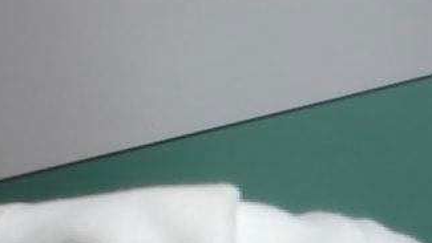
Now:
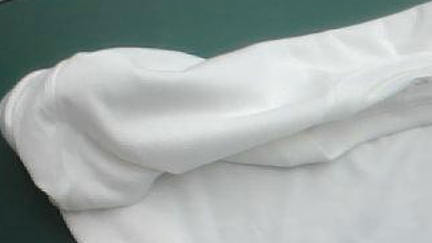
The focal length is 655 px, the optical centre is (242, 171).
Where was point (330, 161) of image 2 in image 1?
out of view
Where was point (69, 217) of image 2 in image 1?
out of view
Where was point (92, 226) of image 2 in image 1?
out of view
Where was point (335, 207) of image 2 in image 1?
out of view
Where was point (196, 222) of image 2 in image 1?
out of view
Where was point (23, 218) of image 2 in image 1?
out of view
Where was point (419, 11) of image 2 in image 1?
out of view
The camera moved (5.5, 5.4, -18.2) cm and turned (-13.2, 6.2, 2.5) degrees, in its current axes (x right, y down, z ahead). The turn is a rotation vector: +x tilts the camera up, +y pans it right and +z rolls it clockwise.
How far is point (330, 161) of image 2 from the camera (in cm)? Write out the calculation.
Same point in image 1: out of view, so can't triangulate
Depth ≈ 42.2 cm
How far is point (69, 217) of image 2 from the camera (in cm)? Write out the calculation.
Same point in image 1: out of view, so can't triangulate
Depth ≈ 40.1 cm
